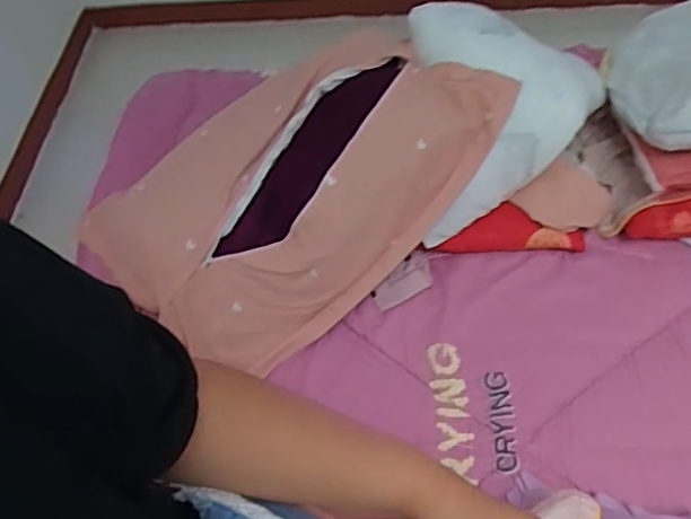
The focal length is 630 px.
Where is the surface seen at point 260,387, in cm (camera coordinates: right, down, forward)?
(-6.0, 9.1, 44.4)

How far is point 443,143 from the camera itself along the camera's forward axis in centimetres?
92.1

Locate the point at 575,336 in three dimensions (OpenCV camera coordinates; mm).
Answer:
(342, 115, 934)

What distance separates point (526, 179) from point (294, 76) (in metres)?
0.419

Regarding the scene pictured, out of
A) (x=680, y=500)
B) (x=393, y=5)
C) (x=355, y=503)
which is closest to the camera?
(x=355, y=503)

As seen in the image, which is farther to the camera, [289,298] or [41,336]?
[289,298]

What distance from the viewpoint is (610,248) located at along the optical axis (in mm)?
1001

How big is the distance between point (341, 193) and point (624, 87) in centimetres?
50.7

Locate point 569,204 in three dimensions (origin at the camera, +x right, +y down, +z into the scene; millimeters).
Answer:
(374, -91, 1045)

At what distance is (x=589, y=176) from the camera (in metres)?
1.010

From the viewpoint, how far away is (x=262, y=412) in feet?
1.411

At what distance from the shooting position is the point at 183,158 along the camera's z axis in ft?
3.271

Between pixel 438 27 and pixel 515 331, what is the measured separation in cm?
48.4

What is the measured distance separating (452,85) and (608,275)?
38.2cm

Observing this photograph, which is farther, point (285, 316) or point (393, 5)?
point (393, 5)

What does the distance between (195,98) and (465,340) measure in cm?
76.2

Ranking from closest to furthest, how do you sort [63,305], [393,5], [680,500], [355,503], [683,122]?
[63,305] → [355,503] → [680,500] → [683,122] → [393,5]

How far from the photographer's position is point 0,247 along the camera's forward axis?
0.302m

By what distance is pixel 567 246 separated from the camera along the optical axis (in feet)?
3.261

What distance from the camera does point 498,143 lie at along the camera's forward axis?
0.938 metres

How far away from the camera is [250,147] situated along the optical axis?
3.169ft

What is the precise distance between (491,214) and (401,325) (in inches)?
8.96

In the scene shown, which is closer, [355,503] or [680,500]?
[355,503]
